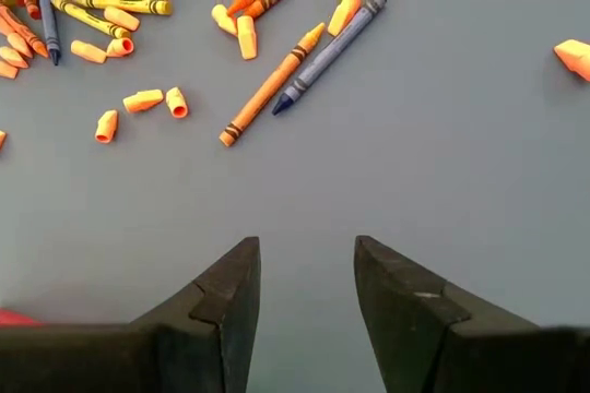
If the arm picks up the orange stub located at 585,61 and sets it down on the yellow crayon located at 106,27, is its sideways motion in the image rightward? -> No.
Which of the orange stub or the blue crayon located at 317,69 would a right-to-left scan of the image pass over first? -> The orange stub.
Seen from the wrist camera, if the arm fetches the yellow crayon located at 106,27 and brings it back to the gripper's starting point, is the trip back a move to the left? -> No.
